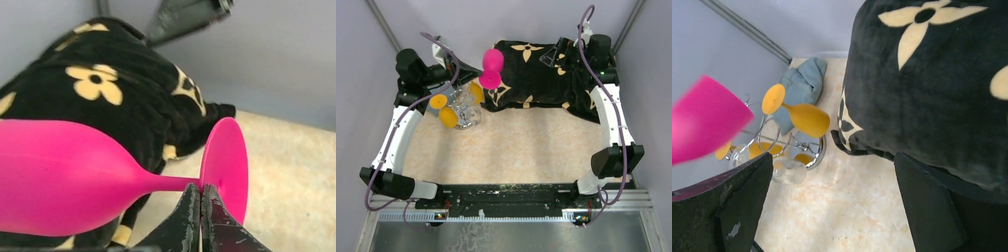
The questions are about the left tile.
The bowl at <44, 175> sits 7.6 in from the camera.
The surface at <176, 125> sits 28.3 in from the camera.
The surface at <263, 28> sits 30.8 in from the camera.
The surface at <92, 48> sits 26.8 in from the camera.
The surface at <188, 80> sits 29.7 in from the camera.
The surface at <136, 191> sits 7.7 in from the camera.
